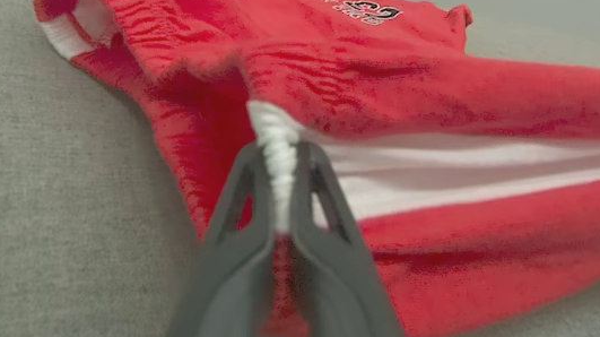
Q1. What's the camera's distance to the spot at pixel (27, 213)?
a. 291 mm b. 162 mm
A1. b.

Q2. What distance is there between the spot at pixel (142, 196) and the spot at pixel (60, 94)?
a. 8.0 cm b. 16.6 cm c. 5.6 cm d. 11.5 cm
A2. c.

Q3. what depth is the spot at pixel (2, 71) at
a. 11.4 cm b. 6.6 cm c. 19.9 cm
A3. c.

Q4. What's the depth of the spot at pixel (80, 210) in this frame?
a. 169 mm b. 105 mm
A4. a.

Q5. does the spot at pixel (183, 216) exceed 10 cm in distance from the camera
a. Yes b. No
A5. a.

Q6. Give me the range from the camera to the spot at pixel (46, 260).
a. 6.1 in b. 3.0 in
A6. a.

